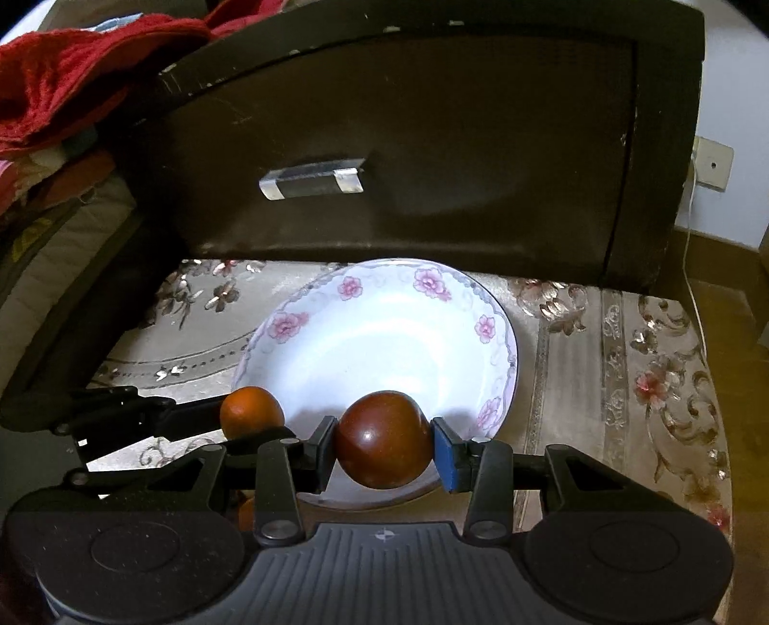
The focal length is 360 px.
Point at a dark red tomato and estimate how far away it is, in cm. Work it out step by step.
Pixel: (383, 437)
Opposite edges: (339, 463), (426, 419)
Size in pixels = sqrt((426 - 339)^2 + (463 - 419)^2) = 97 px
True size ≈ 3.5 cm
Depth = focal length * true size / size in pixels = 360 * 3.5 / 97 = 13.0 cm
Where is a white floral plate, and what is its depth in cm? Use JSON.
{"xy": [417, 328], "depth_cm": 24.7}
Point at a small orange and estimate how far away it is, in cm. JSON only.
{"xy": [249, 408], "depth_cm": 16.8}
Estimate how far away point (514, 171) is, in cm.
20.6
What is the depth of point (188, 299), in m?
0.350
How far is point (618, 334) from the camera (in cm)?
21.3
